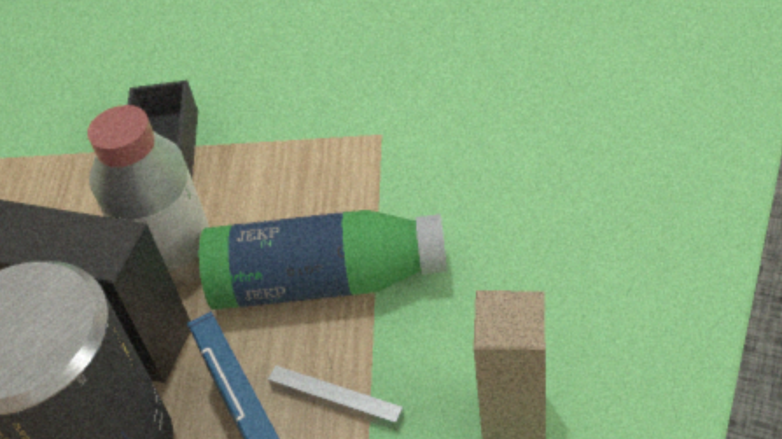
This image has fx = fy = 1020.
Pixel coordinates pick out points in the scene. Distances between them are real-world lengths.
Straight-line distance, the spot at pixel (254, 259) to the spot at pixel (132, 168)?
0.075 meters
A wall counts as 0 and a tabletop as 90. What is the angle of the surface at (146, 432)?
0 degrees
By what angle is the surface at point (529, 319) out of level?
0 degrees
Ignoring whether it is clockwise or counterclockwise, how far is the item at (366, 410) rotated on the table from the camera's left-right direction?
23 degrees
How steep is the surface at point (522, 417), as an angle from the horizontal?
90 degrees
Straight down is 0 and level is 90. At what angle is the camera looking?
41 degrees
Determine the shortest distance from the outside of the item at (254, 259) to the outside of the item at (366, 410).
0.035 meters
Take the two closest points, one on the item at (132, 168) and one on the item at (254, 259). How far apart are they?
0.005 meters
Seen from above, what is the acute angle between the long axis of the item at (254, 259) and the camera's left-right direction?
3 degrees
